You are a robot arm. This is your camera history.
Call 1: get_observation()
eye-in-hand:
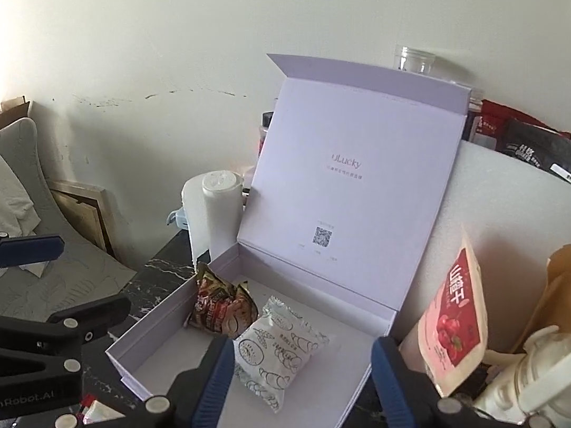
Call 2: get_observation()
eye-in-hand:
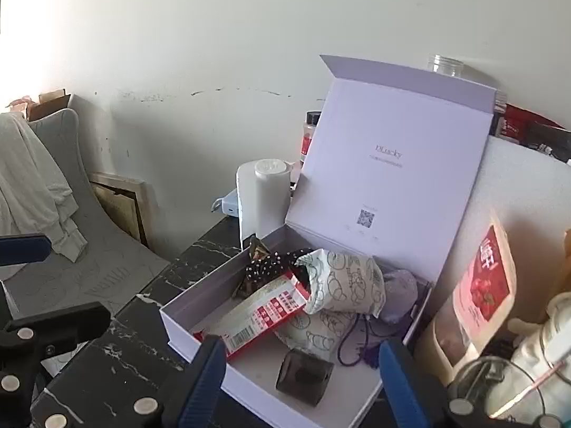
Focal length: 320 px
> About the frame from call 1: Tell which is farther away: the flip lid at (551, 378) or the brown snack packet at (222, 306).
The brown snack packet sits farther back.
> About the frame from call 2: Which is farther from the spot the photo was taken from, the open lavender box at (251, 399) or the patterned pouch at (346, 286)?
The patterned pouch is the more distant one.
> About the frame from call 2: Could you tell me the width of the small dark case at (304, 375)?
0.049 m
